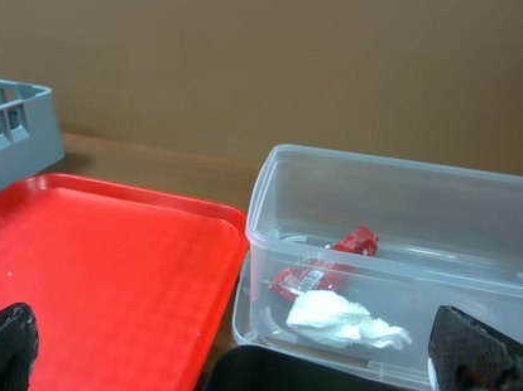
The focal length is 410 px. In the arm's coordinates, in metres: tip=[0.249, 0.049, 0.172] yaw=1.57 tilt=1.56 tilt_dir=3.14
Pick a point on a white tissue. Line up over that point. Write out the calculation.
White tissue: pixel (329, 319)
Where the gripper would land: below the picture
Error right in the picture ~ 0.079 m
Error up in the picture ~ 0.151 m
Picture right, in the arm's axes = (cos(yaw), sin(yaw)) = (cos(1.57), sin(1.57)) = (0.001, 1.000)
Picture up, in the arm's axes = (-sin(yaw), cos(yaw)) = (-1.000, 0.001)
Move = error right * picture right + error up * picture up = 0.079 * (0.001, 1.000) + 0.151 * (-1.000, 0.001) = (-0.151, 0.079) m
Goal = tip + move = (0.249, 0.049) + (-0.151, 0.079) = (0.098, 0.128) m
Distance to move = sqrt((-0.151)**2 + 0.079**2) = 0.170 m
Lined up to begin with (within 0.02 m)? 0.170 >= 0.02, so no
